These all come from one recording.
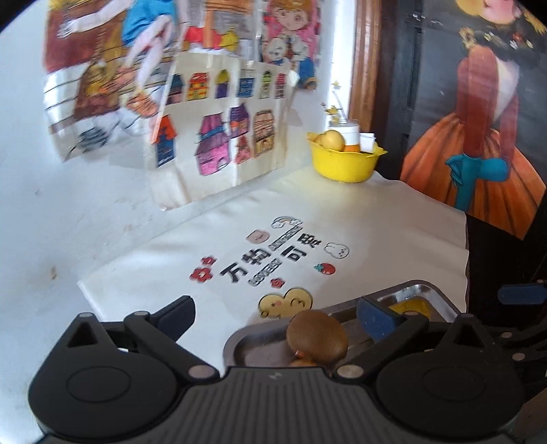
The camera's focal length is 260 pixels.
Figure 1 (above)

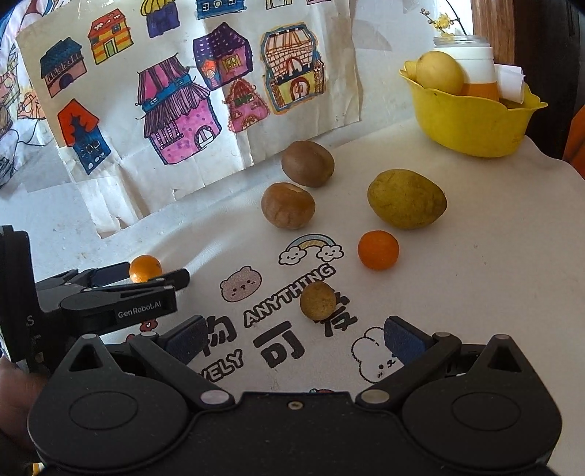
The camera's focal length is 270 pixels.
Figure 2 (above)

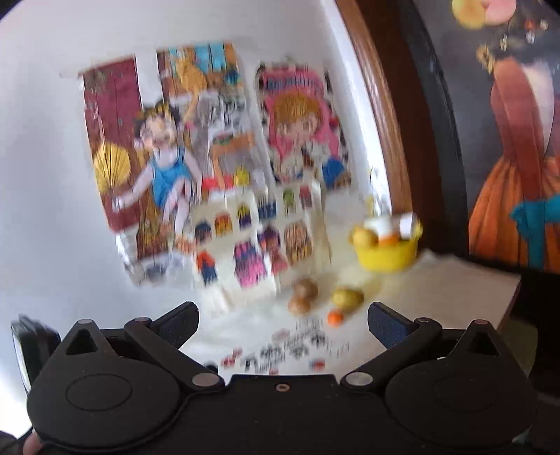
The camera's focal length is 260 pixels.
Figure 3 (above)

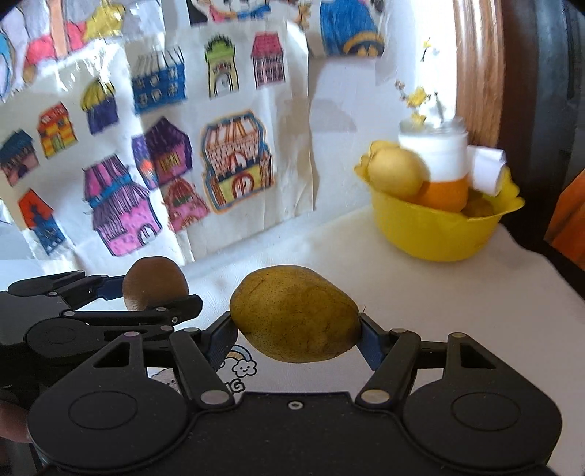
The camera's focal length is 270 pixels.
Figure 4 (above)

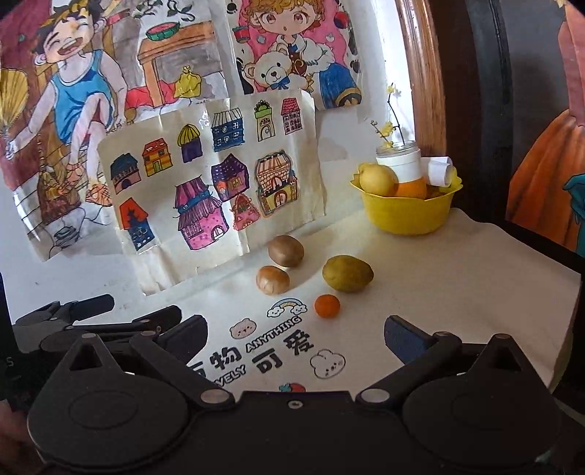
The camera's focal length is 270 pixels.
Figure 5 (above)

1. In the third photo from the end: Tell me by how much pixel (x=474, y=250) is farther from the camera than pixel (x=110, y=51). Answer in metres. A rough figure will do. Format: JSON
{"estimate_m": 0.37}
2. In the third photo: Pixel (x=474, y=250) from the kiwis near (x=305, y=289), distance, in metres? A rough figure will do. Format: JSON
{"estimate_m": 0.64}
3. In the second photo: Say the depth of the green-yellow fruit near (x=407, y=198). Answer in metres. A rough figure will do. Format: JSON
{"estimate_m": 0.21}
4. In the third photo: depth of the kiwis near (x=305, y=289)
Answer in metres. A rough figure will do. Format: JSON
{"estimate_m": 0.64}
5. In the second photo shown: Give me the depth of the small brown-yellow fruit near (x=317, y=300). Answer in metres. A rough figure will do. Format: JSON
{"estimate_m": 0.19}
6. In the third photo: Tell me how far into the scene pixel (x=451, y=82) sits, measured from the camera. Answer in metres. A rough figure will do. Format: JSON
{"estimate_m": 0.59}
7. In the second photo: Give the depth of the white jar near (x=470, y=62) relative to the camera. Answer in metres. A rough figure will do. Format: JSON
{"estimate_m": 0.21}
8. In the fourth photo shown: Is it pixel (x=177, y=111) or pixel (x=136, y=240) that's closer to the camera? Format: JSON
{"estimate": "pixel (x=177, y=111)"}
